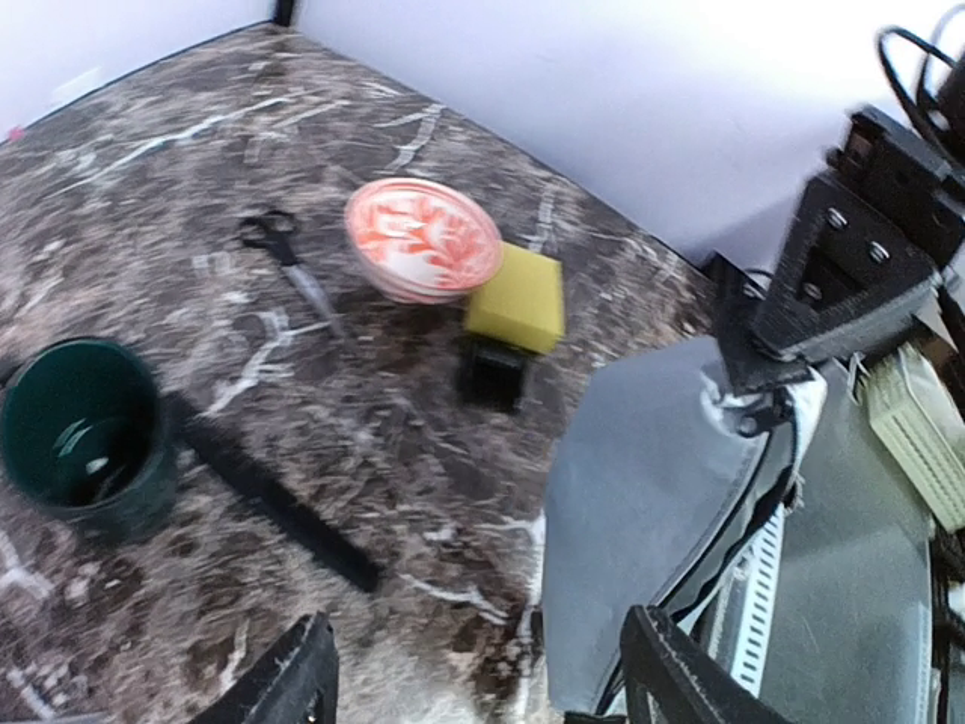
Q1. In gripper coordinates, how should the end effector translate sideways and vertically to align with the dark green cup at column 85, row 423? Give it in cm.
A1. left 22.4, then down 4.1

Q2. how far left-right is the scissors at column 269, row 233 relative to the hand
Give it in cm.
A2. left 16.3

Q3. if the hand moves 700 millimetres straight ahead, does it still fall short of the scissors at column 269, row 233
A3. nope

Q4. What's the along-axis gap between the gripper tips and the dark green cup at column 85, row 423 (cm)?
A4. 14.1

